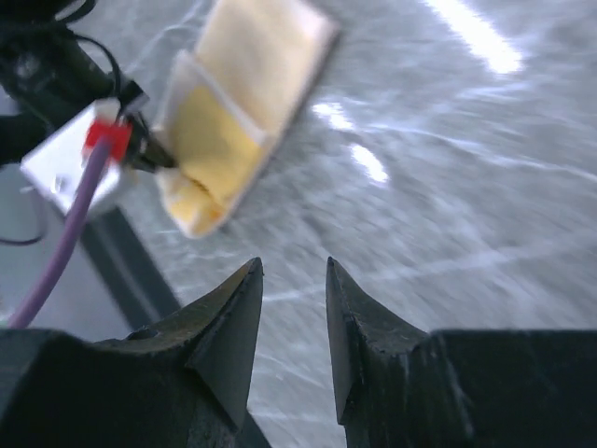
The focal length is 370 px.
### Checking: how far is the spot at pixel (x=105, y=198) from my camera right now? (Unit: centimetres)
Roughly 21.5 centimetres from the viewpoint.

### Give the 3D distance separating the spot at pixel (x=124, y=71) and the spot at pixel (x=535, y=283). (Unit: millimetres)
445 millimetres or so.

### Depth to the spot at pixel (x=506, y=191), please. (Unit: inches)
Estimated at 9.2 inches.

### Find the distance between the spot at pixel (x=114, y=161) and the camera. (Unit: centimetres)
Approximately 20.5 centimetres.

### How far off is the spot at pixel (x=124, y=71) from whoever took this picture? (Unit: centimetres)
Around 40.8 centimetres.

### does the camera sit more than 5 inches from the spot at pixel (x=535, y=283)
Yes.

